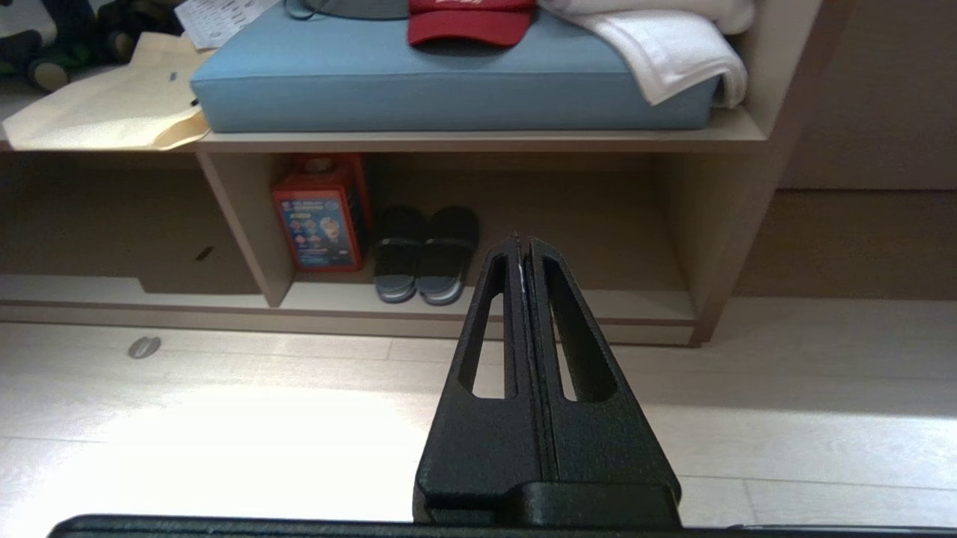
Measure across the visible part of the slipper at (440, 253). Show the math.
Actual span ~ 10.1 cm
Endpoints: (423, 248), (470, 263)
Apparent span = sqrt((470 - 423)**2 + (263 - 248)**2) = 49 px
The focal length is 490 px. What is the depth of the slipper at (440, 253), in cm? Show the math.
Distance = focal length * actual span / apparent span = 490 * 10.1 / 49 = 101.0 cm
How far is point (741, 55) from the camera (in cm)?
70.8
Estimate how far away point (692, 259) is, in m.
0.902
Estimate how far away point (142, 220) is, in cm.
116.2
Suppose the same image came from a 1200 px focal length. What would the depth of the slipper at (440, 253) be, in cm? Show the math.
Distance = focal length * actual span / apparent span = 1200 * 10.1 / 49 = 247.3 cm
